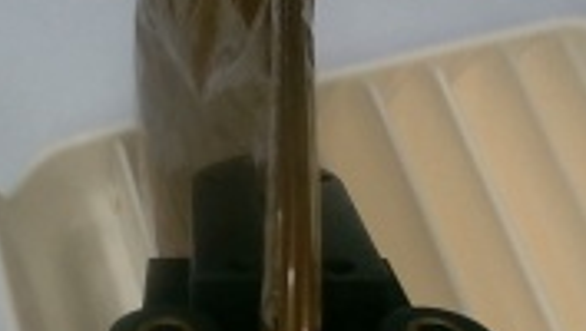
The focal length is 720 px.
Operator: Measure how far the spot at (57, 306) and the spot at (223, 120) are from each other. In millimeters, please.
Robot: I get 151 mm.
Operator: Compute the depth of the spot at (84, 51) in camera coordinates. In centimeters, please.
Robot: Maybe 27.3 cm.
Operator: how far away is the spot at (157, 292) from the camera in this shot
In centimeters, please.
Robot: Somewhere near 8.9 cm.
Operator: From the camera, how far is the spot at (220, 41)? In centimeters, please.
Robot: The depth is 10.6 cm.
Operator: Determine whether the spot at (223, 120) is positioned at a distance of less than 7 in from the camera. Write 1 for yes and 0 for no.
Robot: 1
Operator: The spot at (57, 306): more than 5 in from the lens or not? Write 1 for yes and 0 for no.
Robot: 1
